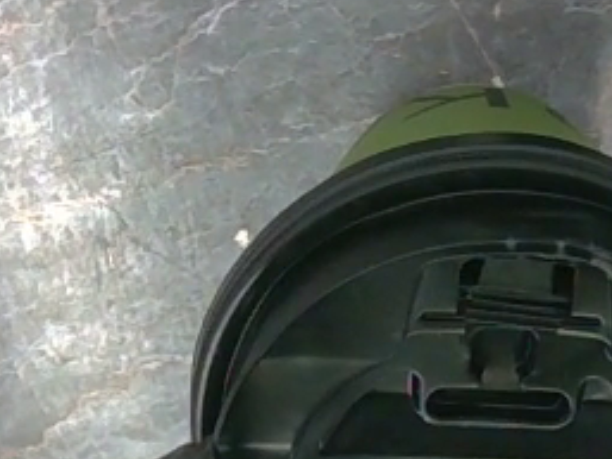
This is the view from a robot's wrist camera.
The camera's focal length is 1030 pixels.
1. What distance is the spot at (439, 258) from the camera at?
0.132 m
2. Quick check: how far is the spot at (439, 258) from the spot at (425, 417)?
0.024 m
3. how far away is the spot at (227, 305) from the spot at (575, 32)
0.127 m
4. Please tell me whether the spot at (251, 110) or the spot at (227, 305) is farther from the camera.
the spot at (251, 110)
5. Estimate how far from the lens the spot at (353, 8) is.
0.240 m
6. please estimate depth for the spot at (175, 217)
0.262 m
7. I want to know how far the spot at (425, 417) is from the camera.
0.140 m
